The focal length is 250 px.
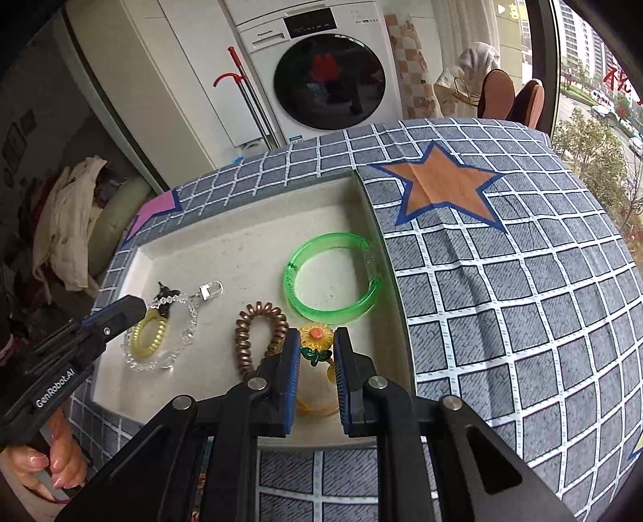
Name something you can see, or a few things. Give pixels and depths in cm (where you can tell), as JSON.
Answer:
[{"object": "brown coil tie", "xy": [261, 333]}, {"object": "green bangle", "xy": [332, 290]}, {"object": "grey checked cloth", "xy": [502, 281], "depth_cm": 14.7}, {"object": "yellow sunflower bangle", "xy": [315, 341]}, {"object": "yellow coil tie", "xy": [149, 337]}, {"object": "tray floor", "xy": [169, 345], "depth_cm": 19.6}]

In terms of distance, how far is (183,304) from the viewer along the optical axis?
219 mm

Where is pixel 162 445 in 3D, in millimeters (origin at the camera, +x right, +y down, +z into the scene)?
(-43, 49, 48)

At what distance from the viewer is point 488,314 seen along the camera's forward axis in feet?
0.446

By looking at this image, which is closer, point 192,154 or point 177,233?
point 177,233

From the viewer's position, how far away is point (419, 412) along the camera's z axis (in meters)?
0.061

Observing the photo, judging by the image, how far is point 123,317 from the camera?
0.132 metres

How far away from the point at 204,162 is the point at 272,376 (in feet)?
3.381

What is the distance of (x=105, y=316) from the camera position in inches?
4.70

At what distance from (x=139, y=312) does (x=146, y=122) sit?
966mm

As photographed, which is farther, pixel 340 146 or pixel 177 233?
pixel 340 146

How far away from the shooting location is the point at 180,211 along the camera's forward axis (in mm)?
344

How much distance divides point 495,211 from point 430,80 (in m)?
1.148

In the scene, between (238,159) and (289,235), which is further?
(238,159)

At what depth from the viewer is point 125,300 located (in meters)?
0.138

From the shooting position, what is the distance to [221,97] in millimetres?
880

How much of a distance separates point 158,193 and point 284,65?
32.77 inches

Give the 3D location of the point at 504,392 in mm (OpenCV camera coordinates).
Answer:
(118, 73, 106)
